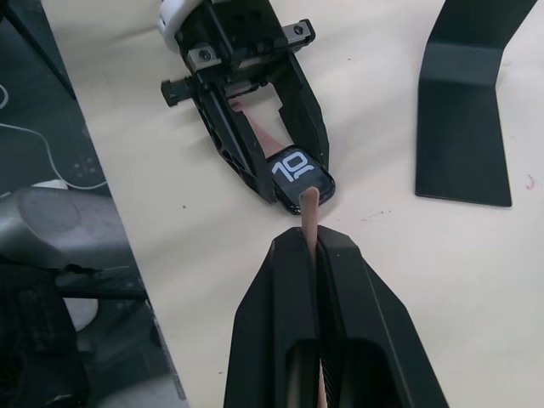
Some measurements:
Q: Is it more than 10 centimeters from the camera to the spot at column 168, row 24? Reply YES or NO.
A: YES
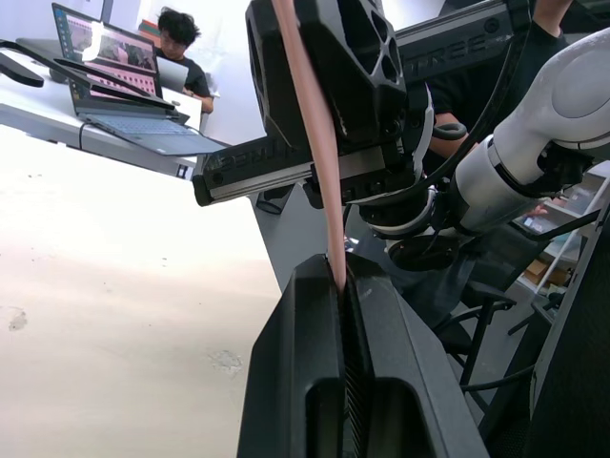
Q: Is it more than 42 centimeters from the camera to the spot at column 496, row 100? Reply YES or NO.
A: NO
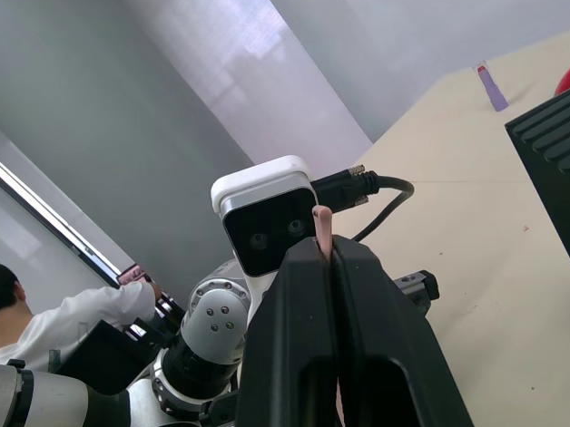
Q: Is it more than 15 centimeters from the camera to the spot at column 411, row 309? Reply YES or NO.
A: NO
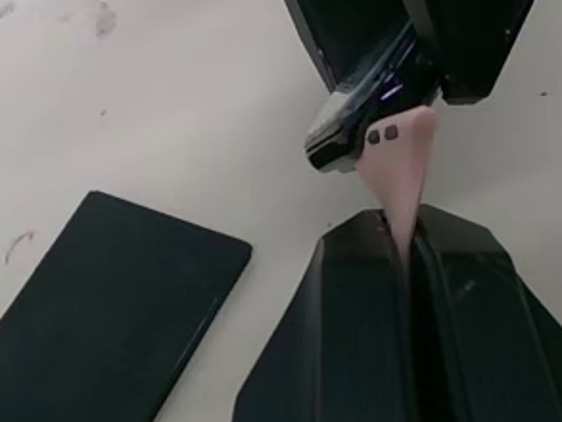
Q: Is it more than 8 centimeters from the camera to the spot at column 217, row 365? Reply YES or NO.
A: YES
